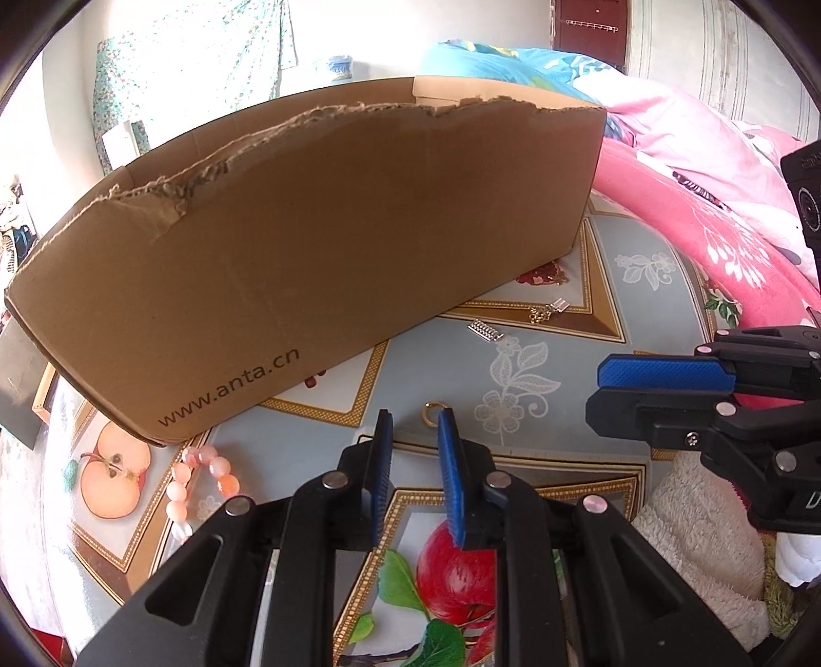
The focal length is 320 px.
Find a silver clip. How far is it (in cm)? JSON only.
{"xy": [485, 330], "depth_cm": 15.9}
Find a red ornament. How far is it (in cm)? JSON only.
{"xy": [544, 275], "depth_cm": 18.9}
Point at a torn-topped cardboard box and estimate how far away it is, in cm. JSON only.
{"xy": [318, 247], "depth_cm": 9.9}
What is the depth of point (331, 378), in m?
0.144
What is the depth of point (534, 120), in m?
0.103
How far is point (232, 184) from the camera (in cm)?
6.7
